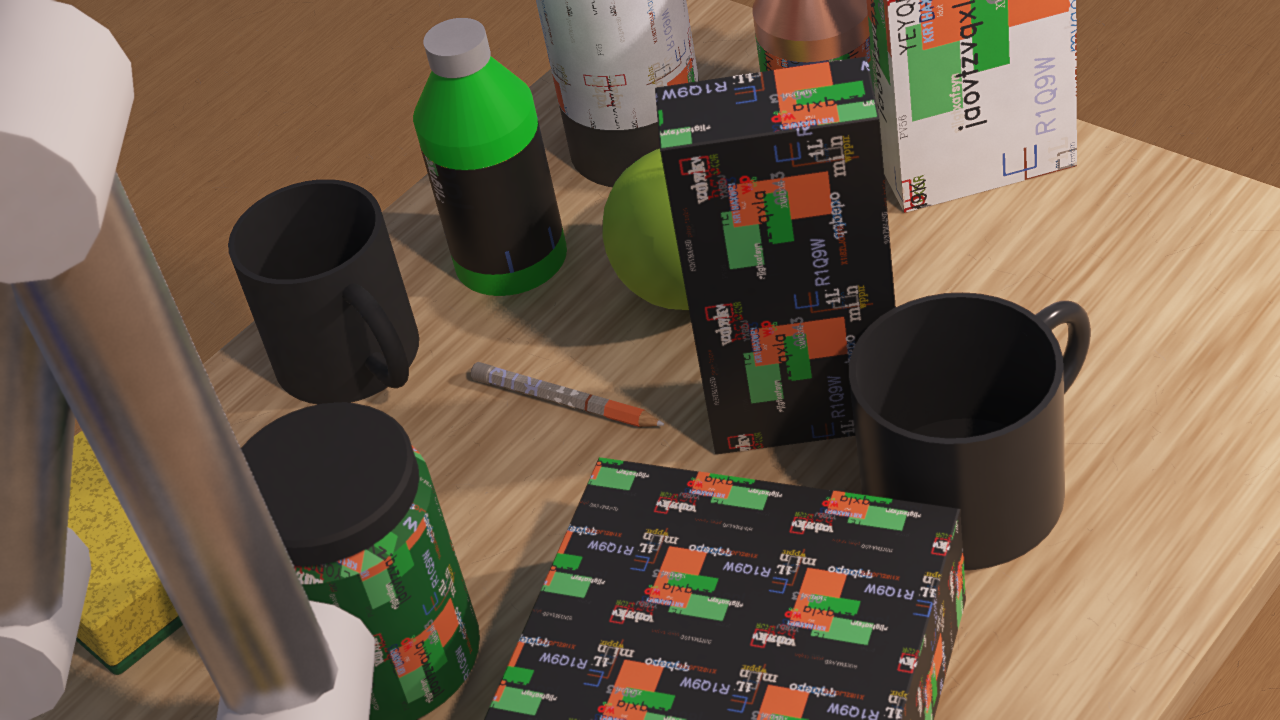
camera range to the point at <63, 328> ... 24.1 in
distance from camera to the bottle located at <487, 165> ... 40.4 in
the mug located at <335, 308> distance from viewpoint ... 39.6 in
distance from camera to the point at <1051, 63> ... 41.0 in
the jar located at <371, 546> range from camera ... 32.7 in
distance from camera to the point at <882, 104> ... 42.0 in
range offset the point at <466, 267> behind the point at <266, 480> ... 9.4 in
